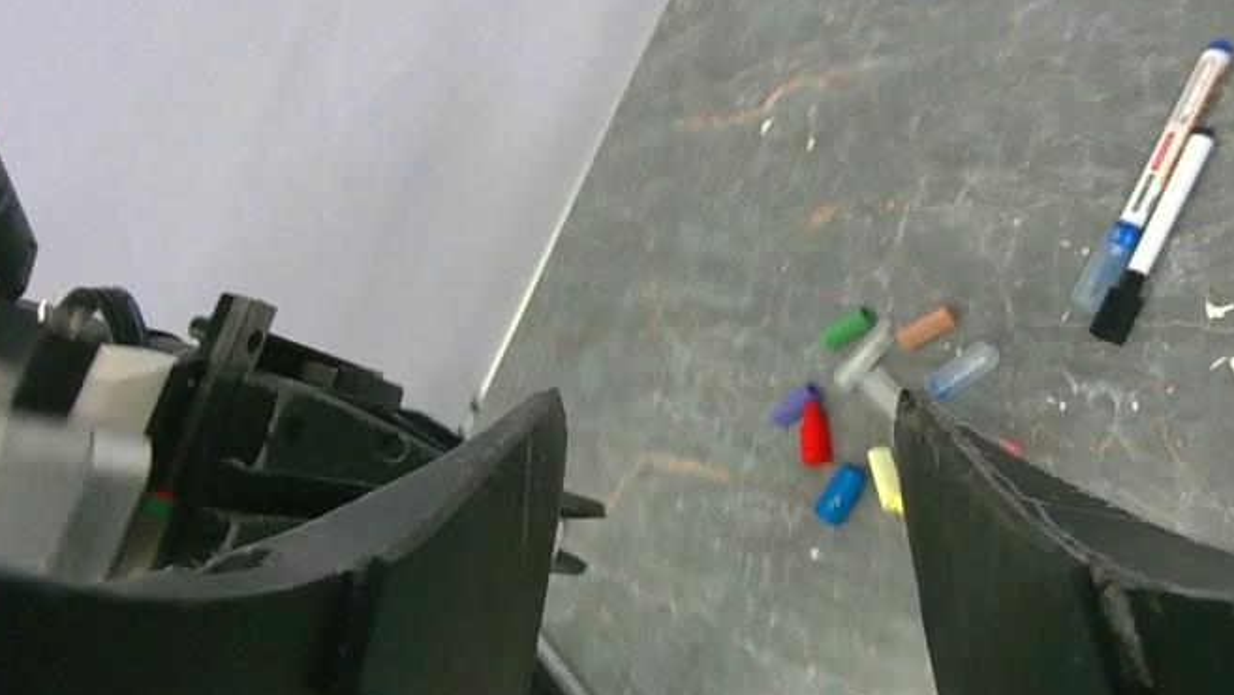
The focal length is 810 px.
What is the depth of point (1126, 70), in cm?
39.8
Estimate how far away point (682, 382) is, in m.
0.541
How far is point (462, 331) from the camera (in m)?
0.758
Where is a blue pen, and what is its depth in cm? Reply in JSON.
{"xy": [1110, 254], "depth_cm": 37.2}
